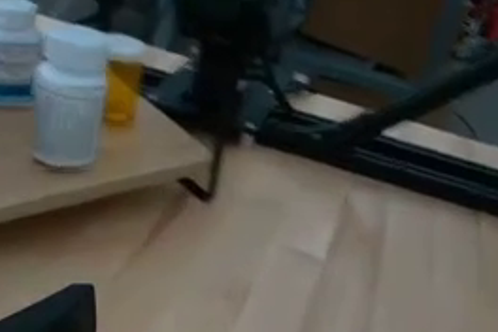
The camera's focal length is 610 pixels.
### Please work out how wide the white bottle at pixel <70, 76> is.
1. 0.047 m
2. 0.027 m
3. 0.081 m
1

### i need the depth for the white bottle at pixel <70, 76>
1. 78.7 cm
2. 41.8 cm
2

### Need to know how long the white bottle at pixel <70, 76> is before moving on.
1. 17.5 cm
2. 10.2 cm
2

